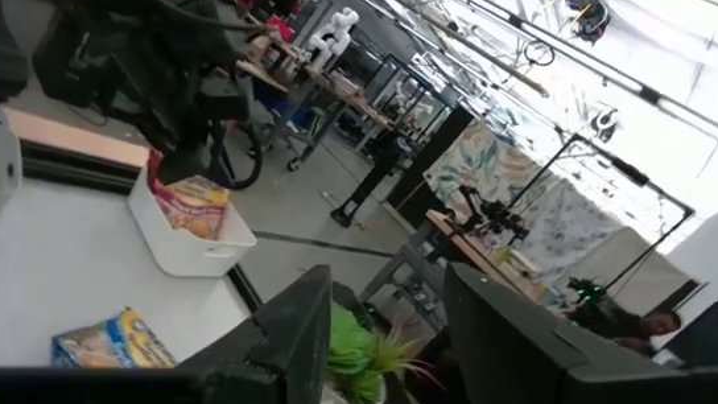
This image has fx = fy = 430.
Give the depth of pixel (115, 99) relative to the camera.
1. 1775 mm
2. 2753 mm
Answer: 2.
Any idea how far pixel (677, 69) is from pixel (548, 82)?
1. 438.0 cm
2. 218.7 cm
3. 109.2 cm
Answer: 3.
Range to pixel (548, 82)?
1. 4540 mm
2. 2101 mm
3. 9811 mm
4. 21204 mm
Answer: 1.
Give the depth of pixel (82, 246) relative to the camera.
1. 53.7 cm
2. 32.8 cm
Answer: 1.
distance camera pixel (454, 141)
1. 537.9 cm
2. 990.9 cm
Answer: 1.
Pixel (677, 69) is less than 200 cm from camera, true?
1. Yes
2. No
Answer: 2.
